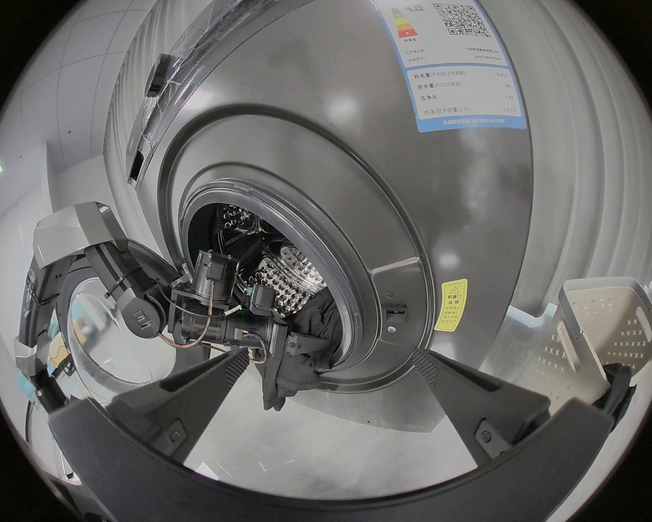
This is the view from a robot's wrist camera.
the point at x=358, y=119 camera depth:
8.1 cm
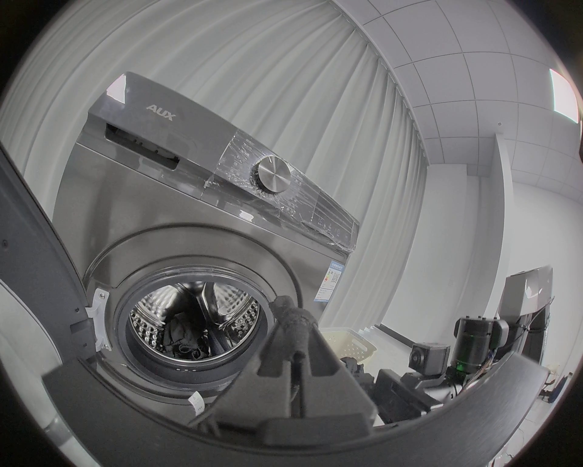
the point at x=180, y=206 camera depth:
18.5 cm
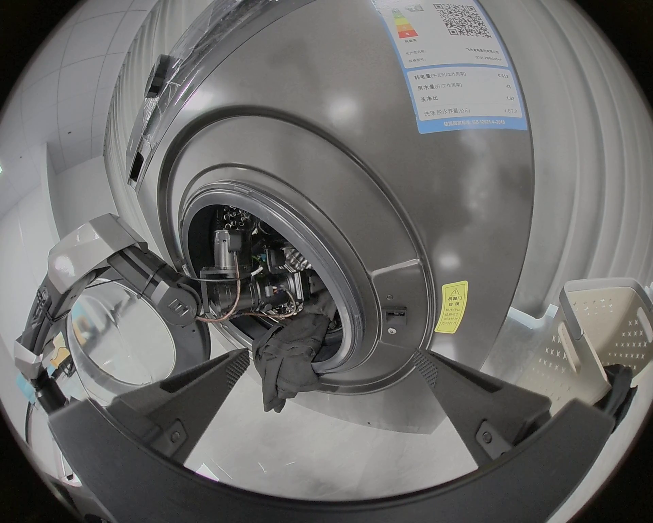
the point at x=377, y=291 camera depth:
14.5 cm
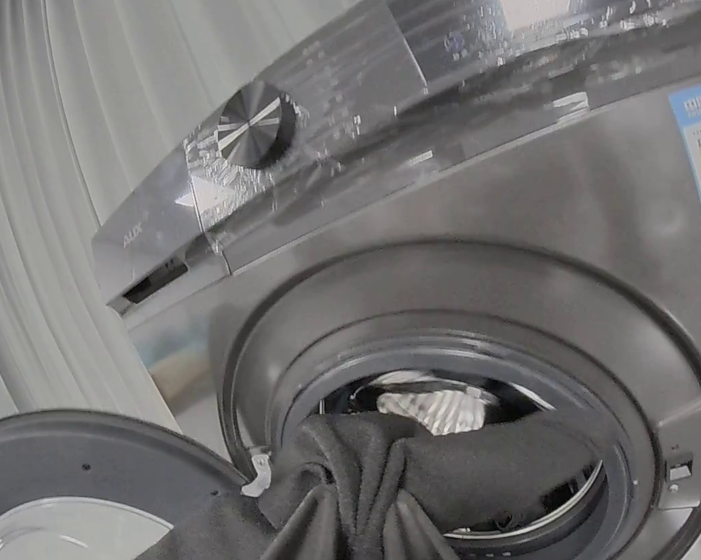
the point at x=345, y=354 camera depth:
26.4 cm
